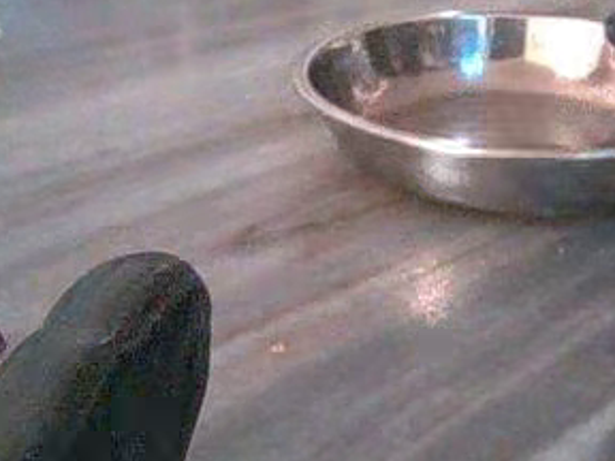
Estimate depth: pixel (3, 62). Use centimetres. Maybe 40.8 centimetres.
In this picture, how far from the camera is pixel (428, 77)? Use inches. Roughly 14.1 inches from the viewpoint.
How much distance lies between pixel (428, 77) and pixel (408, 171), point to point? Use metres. About 0.095 metres apart.
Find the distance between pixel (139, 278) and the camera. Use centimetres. About 9.4 centimetres.
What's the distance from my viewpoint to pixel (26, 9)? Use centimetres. Maybe 48.3 centimetres.
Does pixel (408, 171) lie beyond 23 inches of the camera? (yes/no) No
